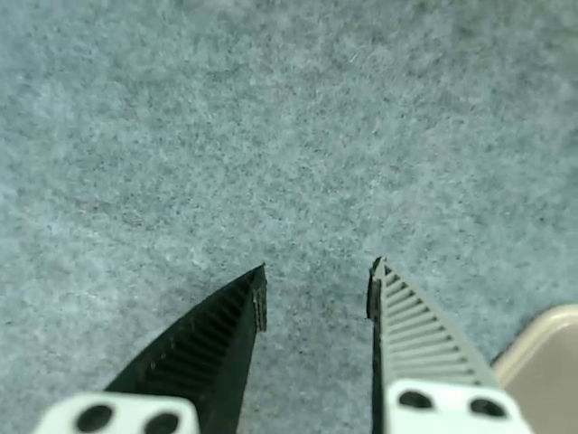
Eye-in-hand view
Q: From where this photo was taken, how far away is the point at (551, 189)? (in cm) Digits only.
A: 13.4
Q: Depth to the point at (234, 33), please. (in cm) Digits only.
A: 12.2
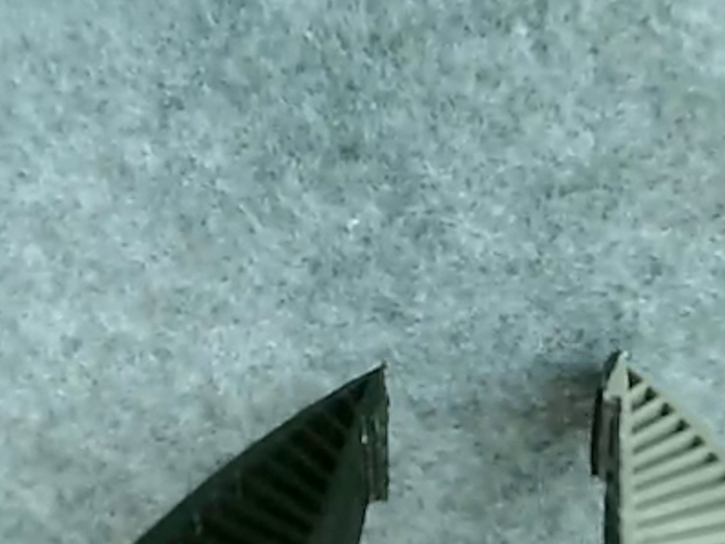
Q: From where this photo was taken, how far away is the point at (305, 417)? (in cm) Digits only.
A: 11.3
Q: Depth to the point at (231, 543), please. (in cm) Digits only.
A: 9.3
